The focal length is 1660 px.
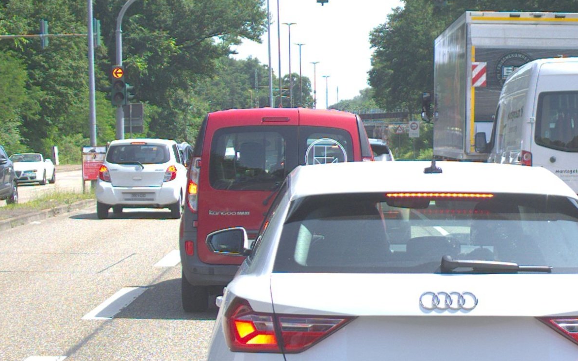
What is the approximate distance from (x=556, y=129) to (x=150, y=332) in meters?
10.7

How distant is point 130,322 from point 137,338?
1.09 meters

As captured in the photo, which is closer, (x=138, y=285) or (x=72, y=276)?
(x=138, y=285)

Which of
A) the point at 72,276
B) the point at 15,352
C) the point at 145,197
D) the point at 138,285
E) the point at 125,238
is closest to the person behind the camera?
the point at 15,352

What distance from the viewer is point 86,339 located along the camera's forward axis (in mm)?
12538

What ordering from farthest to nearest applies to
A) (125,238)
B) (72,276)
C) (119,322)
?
(125,238), (72,276), (119,322)

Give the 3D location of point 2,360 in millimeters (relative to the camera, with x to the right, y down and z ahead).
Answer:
(-1947, 1217, 11394)

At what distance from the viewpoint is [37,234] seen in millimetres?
25573

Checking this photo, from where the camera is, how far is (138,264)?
65.8ft

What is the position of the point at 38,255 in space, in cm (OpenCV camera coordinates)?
(-321, 95, 2144)

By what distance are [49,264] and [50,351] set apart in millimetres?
8243

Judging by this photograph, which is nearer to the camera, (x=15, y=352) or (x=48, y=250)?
(x=15, y=352)

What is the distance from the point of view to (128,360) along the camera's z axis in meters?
11.4

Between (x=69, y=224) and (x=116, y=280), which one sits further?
(x=69, y=224)

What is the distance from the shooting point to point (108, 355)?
458 inches

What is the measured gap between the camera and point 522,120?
24.2m

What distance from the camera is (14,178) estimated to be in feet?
129

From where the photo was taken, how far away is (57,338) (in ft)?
41.3

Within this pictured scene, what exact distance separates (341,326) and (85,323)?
8156 millimetres

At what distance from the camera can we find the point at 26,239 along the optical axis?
2436 cm

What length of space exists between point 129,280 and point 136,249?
4.96 metres

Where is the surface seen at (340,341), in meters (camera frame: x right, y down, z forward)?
(0.18, 0.56, 5.78)

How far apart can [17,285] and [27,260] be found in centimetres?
336
